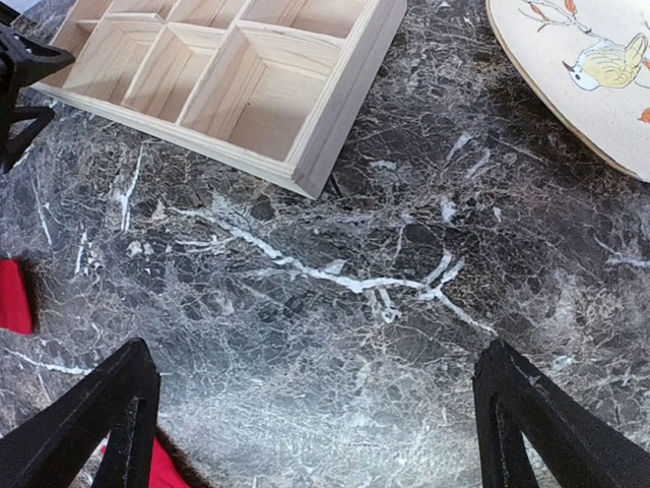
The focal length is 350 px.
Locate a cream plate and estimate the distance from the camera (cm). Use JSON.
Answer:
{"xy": [579, 71], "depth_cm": 16.6}

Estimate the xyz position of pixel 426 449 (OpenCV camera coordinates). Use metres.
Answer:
(0.069, 0.127, 0.183)

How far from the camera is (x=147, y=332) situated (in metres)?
0.24

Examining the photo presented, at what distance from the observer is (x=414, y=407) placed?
0.19m

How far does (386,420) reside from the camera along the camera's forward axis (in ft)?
0.63

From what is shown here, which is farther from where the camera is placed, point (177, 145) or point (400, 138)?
point (177, 145)

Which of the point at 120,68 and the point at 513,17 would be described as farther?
the point at 120,68

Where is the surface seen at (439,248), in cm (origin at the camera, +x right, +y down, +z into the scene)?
(7.2, 0.2, 19.3)

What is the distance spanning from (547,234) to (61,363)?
41.1 centimetres

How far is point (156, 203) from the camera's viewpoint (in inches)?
9.53

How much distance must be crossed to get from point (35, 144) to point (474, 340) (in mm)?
462

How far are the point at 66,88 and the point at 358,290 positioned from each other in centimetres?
28.2

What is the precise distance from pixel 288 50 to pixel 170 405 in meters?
0.26

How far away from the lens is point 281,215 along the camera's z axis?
0.22m

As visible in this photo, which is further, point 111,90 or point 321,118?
point 111,90

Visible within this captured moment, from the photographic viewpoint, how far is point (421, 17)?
0.672 feet

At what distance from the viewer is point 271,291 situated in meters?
0.21

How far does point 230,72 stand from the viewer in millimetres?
196
